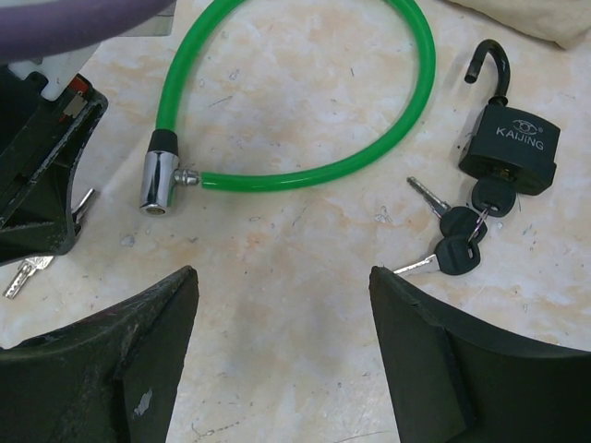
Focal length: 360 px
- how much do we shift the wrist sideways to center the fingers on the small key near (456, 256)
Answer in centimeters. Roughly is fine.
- Right 11 centimeters
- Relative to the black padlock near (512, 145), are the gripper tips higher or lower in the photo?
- Lower
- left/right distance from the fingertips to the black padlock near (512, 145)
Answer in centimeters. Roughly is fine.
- Right 15 centimeters
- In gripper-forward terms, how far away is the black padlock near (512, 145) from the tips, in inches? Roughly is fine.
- 4 inches
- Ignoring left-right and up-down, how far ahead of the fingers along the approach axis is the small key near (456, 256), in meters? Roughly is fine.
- 0.05 meters
